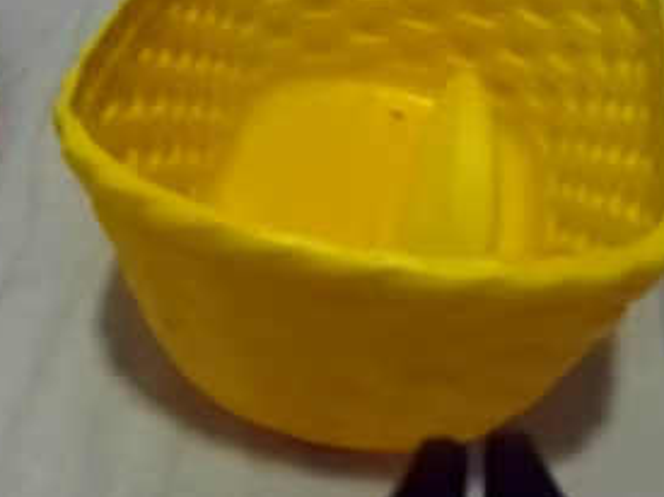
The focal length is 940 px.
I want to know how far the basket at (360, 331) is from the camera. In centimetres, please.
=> 23.5
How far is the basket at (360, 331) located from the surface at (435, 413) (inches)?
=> 2.0
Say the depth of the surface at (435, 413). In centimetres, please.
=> 27.0
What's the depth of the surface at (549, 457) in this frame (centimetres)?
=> 30.6
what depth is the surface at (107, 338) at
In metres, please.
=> 0.325
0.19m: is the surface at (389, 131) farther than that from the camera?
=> Yep.
